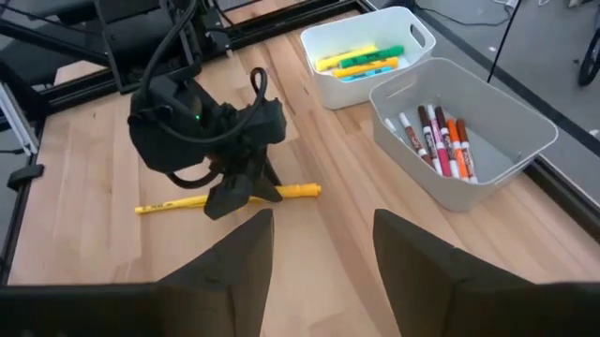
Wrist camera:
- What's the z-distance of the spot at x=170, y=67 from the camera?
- 288 millimeters.
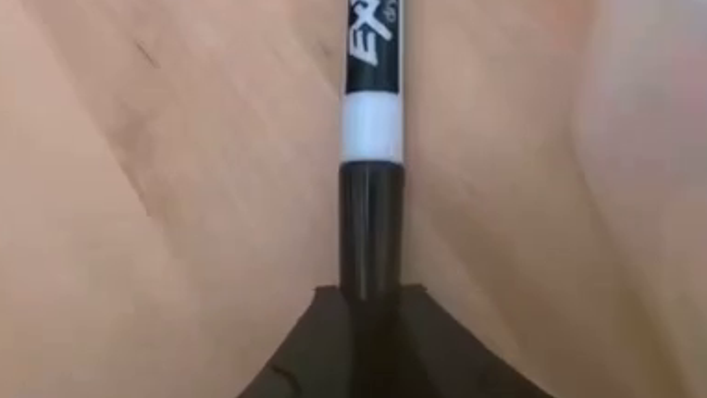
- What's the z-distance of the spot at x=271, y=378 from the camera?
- 69 millimeters.
